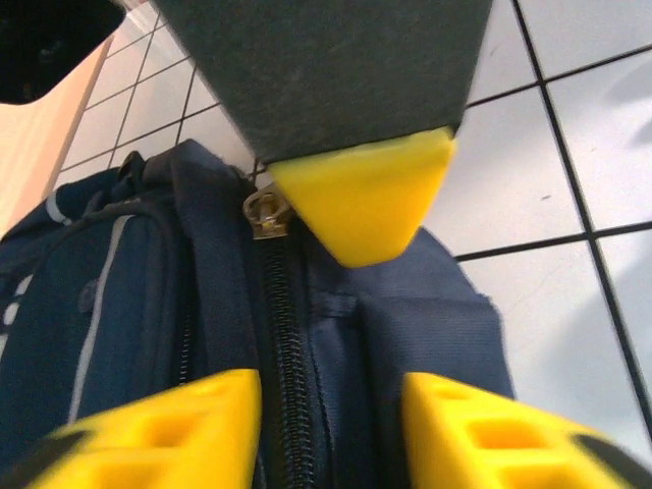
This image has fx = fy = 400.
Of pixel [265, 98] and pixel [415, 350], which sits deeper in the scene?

pixel [415, 350]

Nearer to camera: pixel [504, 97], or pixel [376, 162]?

pixel [376, 162]

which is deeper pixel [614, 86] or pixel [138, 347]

pixel [614, 86]

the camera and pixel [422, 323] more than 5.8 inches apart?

nope

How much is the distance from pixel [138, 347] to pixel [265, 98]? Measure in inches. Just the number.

4.2

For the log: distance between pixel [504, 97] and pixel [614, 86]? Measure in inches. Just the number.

2.1

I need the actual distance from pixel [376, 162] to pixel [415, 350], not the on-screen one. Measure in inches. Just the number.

2.0

